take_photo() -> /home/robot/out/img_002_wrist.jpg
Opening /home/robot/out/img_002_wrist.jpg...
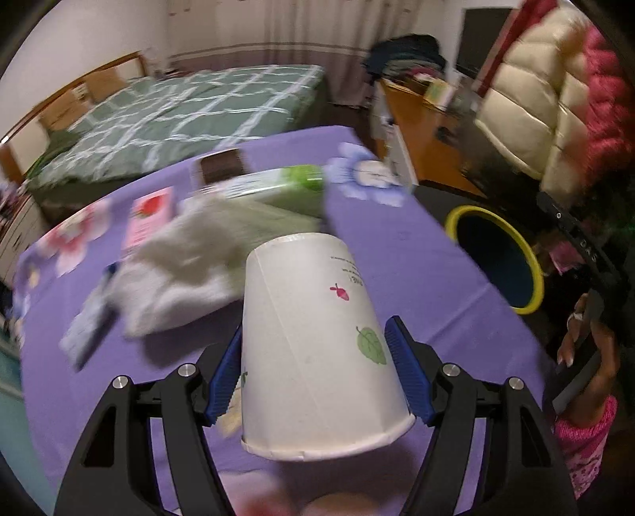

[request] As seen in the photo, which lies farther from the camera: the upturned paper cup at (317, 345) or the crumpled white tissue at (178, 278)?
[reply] The crumpled white tissue
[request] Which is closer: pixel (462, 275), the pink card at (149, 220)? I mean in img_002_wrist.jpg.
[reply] The pink card at (149, 220)
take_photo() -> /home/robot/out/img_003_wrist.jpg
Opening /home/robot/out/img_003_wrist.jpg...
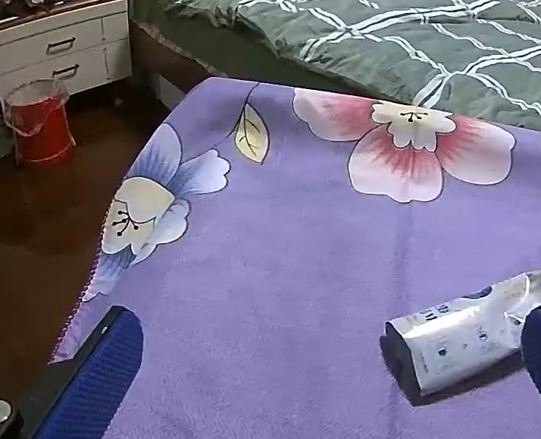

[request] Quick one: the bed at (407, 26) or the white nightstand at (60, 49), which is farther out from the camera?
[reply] The white nightstand
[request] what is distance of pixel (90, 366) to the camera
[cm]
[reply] Around 9.1 cm
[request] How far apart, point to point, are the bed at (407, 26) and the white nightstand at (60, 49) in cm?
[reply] Around 124.9 cm
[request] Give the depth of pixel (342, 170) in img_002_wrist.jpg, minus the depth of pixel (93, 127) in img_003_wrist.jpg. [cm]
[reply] -144.5 cm
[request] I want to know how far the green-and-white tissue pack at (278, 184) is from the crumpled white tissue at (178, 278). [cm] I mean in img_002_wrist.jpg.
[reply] Around 12.4 cm
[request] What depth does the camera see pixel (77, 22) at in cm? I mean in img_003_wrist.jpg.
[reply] Around 154.3 cm
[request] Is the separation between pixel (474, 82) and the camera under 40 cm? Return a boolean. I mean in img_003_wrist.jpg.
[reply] False
